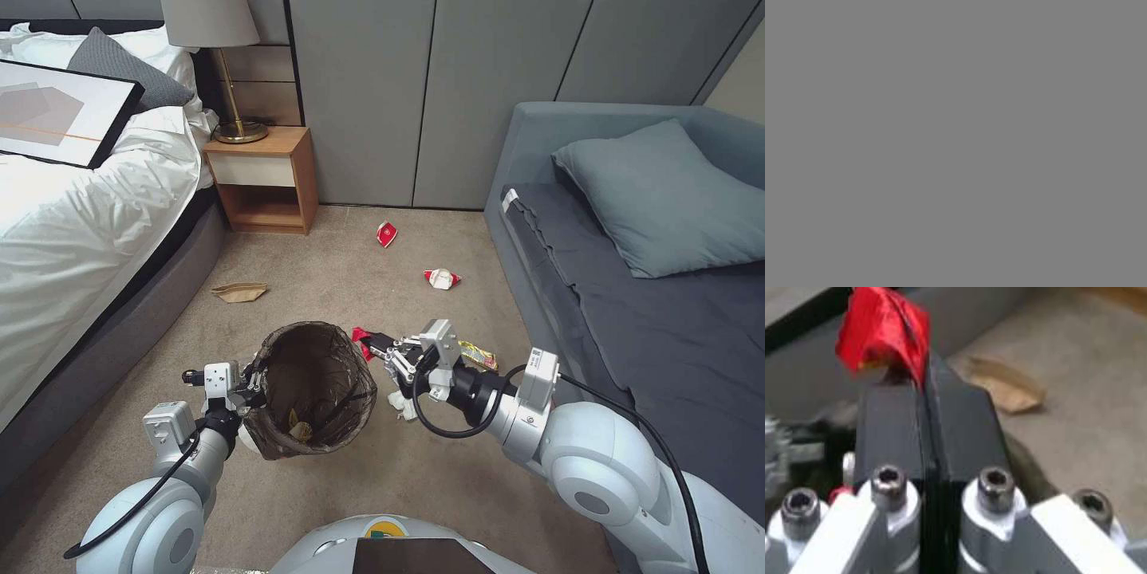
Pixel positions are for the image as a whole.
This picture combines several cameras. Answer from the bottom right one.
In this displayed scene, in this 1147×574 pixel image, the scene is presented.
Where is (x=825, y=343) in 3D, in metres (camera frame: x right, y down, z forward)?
(-0.298, -0.149, 0.950)

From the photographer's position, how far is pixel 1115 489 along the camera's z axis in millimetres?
877

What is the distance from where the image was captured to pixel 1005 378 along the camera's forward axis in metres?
1.053

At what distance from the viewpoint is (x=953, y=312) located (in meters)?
1.135

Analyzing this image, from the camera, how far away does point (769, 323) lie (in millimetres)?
856

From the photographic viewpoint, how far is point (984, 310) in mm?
1203

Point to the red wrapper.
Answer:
(885, 330)

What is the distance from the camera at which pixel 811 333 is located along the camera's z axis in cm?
93.8

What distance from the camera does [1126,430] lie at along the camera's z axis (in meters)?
0.977

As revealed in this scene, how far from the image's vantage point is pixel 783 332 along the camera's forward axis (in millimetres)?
907
